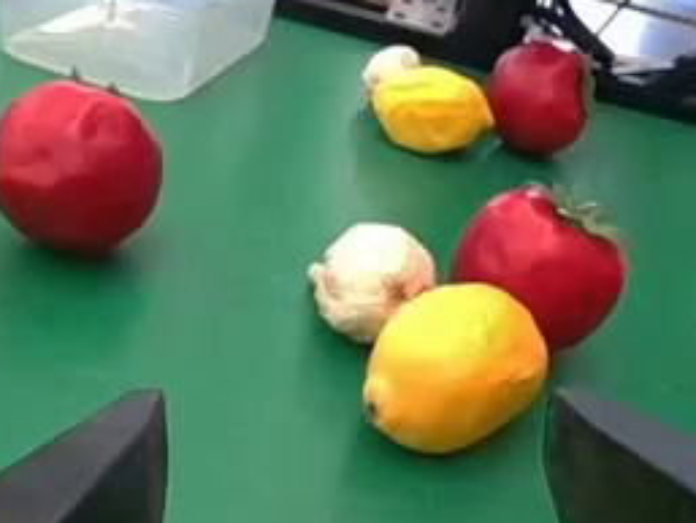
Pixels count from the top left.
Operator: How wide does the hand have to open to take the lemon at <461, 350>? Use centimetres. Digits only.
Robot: 6.9
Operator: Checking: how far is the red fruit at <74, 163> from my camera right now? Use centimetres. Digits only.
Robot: 32.9
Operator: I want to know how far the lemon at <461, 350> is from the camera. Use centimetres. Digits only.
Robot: 28.8
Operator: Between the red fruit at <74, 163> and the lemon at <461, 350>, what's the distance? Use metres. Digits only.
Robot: 0.157
